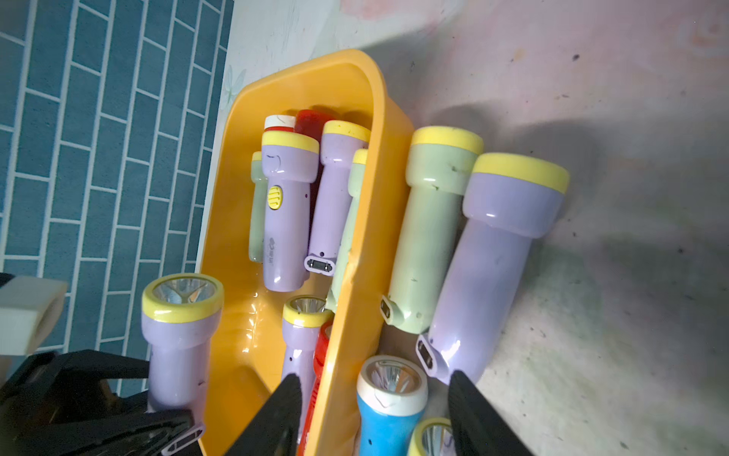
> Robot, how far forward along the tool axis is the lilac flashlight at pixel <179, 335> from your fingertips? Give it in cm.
Roughly 5.8 centimetres
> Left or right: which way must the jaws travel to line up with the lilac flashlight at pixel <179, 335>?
Left
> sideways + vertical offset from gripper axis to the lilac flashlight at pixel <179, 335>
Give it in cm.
12.4 centimetres to the left, 4.0 centimetres down
